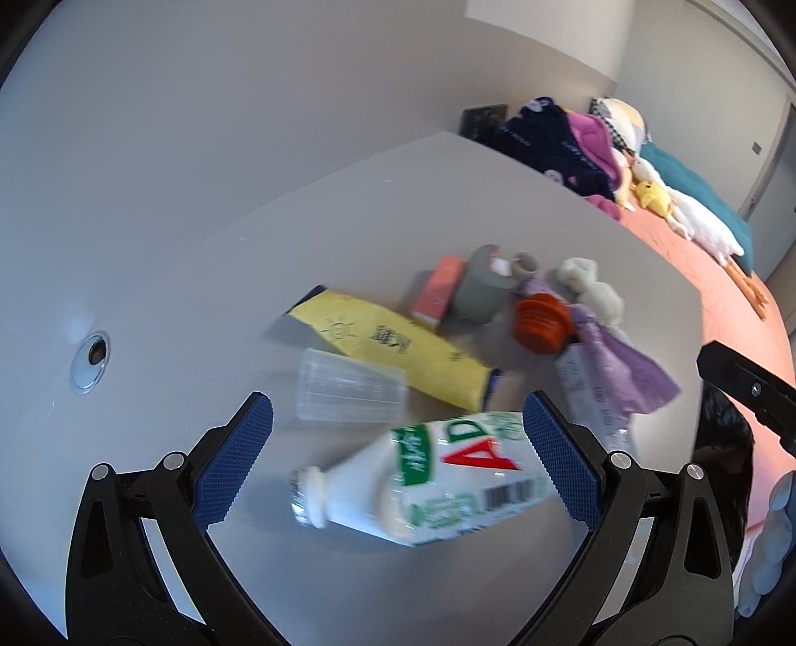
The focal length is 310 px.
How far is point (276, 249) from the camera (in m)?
0.260
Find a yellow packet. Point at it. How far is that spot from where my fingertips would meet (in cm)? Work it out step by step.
Where the fingertips would meet: at (399, 395), depth ≈ 13.1 cm
Yellow packet: at (368, 333), depth ≈ 19.6 cm
Forward = object depth - fingertip depth = 19.6 - 13.1 = 6.5 cm
Right of the fingertips ≈ -1.9 cm
Down from the fingertips ≈ -2.3 cm
Total distance = √(forward² + right² + down²) = √(6.5² + (-1.9)² + (-2.3)²) = 7.2 cm
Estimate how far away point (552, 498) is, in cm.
15.3
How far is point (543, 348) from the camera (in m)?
0.201
